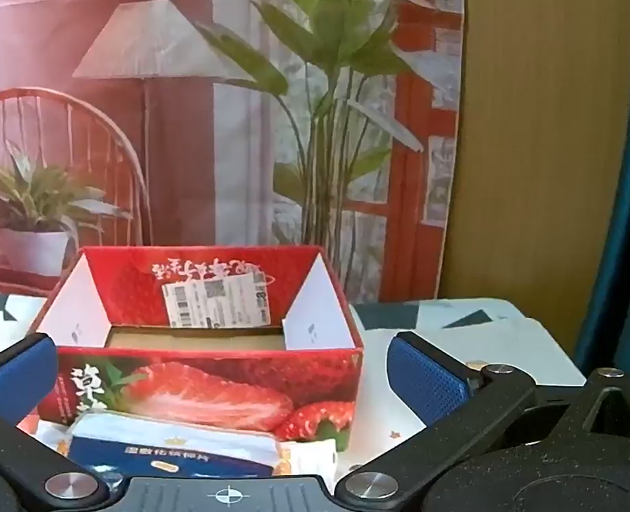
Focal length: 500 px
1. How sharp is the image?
Slightly soft and grainy
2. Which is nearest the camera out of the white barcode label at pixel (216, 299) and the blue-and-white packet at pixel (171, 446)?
The blue-and-white packet.
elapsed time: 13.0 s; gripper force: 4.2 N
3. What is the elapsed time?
13.0 s
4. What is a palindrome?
A palindrome is a word or phrase that reads the same forwards and backwards.
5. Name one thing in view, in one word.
Box
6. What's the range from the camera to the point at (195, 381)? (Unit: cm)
Roughly 43.0 cm.
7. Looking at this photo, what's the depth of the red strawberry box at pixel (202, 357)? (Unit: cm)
Roughly 42.2 cm.
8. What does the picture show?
A gripper with blue pads faces an open red strawberry box and a blue-and-white packet on a table, in front of a backdrop picturing a lamp, a chair and plants.
